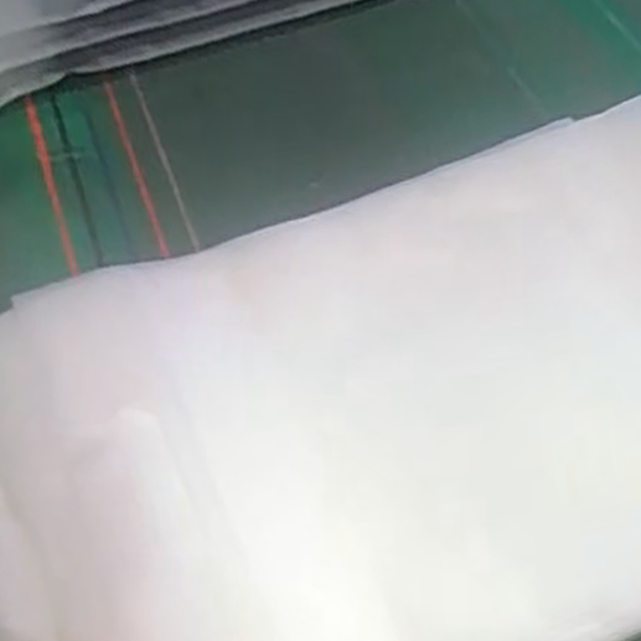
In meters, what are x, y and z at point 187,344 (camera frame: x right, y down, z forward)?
(-0.059, 0.012, 0.436)

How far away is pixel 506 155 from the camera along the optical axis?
1.698 feet

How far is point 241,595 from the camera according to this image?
350 mm

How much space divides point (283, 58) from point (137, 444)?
0.336 meters

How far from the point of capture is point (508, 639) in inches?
13.36

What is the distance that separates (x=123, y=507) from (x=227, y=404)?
0.063 metres

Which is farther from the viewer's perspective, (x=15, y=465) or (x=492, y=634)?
(x=15, y=465)

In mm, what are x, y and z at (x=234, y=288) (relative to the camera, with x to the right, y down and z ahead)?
(-40, -14, 468)

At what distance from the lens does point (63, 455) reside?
393mm

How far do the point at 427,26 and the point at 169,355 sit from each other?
352 millimetres

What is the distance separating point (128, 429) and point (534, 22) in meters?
0.427

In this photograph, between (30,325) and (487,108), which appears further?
(487,108)

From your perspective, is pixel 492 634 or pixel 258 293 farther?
pixel 258 293

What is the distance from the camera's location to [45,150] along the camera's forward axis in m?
0.573

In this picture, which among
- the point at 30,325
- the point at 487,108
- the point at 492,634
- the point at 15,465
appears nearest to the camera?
the point at 492,634

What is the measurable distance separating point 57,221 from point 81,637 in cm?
26.8

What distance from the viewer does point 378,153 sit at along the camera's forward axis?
0.660 metres

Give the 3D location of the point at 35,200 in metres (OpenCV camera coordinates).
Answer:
(-0.157, -0.064, 0.559)

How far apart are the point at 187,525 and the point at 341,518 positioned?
60 mm

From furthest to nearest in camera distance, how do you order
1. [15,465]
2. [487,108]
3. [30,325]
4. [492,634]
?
[487,108]
[30,325]
[15,465]
[492,634]

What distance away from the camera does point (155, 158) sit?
0.551m

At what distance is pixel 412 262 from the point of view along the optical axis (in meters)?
0.469

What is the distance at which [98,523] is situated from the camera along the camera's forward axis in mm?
374
